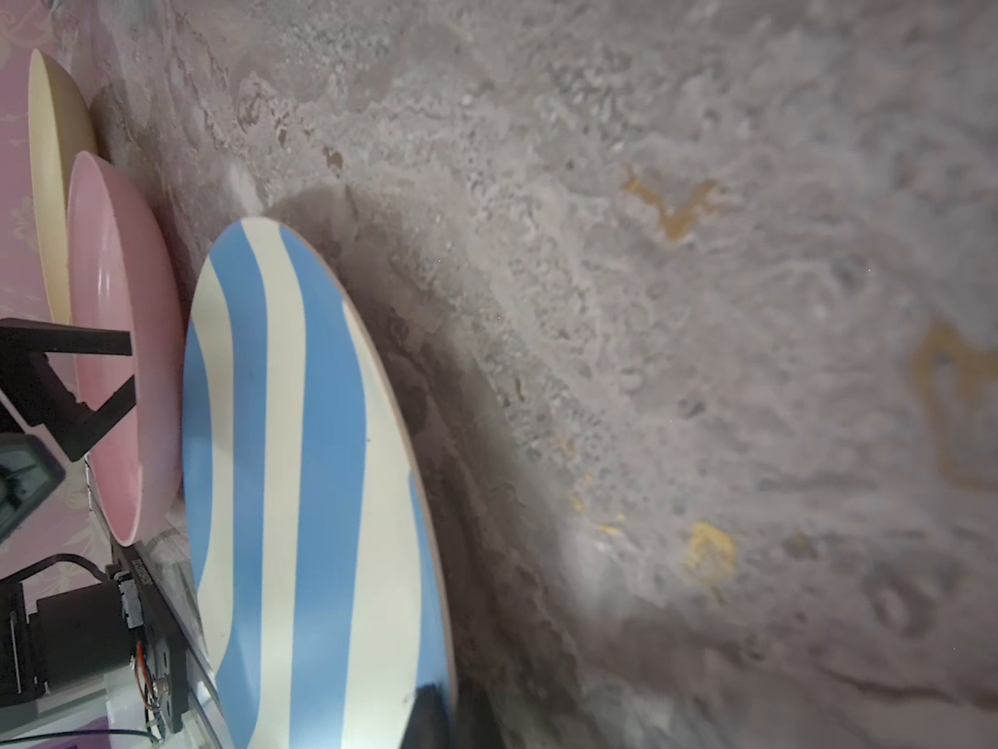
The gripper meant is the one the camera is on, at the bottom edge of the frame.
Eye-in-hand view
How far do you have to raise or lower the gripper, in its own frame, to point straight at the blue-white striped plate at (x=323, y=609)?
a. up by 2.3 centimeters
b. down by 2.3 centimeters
b.
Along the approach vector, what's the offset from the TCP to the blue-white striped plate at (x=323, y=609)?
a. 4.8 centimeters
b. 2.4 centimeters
a.
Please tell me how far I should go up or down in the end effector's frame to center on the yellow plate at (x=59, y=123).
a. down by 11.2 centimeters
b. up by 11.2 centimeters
b.
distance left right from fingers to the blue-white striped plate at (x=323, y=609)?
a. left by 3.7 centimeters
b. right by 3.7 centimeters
a.
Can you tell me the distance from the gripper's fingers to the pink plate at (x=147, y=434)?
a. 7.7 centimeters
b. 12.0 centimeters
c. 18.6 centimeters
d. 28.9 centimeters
c.
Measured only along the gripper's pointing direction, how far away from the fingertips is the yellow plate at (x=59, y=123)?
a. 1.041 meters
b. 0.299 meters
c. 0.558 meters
b.
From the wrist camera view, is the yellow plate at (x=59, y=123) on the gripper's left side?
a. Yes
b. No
a.
